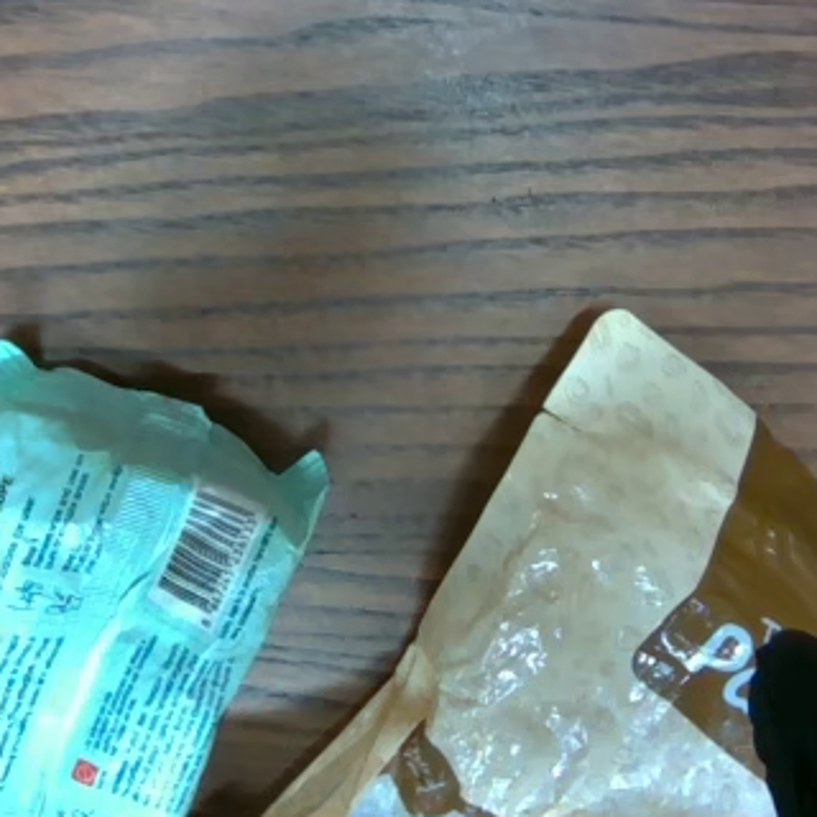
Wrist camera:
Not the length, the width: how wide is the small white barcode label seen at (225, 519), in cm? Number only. 1.4
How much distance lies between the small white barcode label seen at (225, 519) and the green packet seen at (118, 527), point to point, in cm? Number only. 2.1
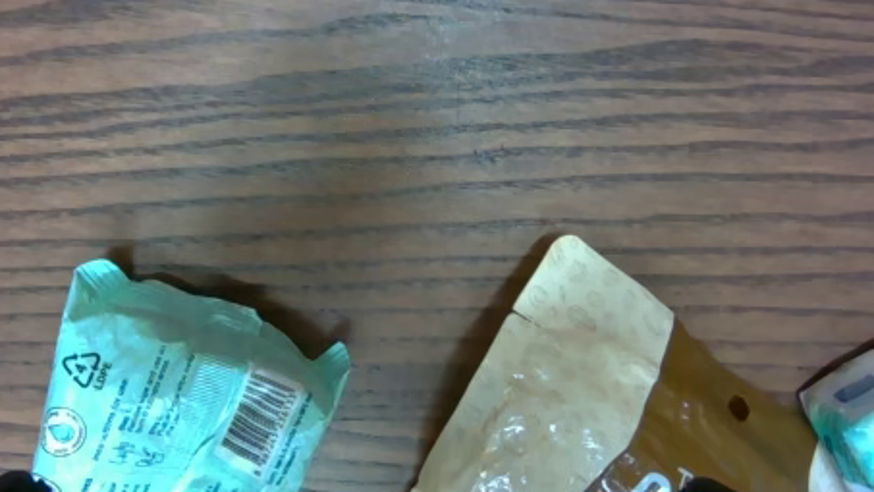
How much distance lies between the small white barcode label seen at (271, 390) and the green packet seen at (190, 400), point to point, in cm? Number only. 2.1
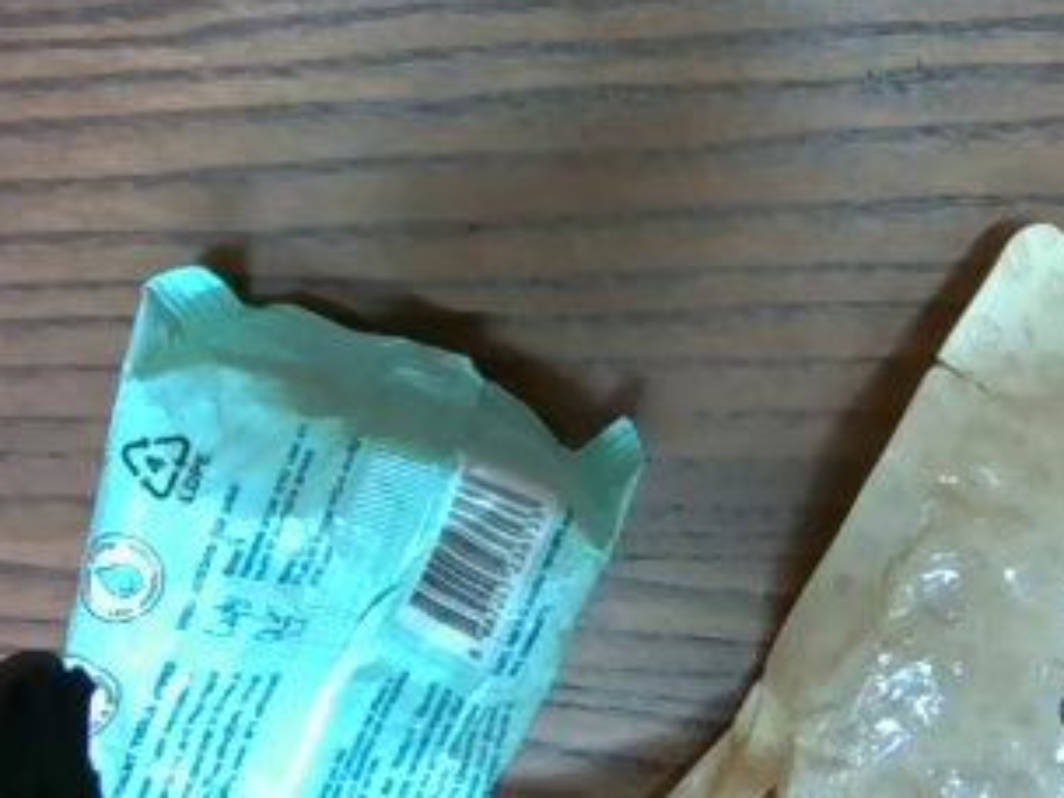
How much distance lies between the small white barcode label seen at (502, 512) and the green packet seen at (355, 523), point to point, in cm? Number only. 2.1
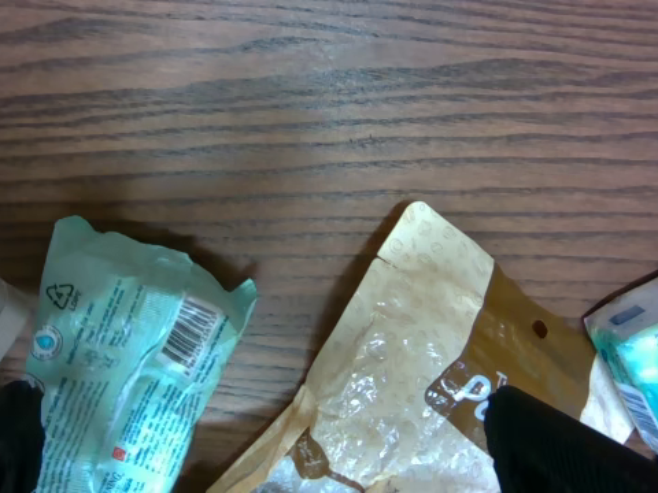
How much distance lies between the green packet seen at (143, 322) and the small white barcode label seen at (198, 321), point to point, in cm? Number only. 2.0
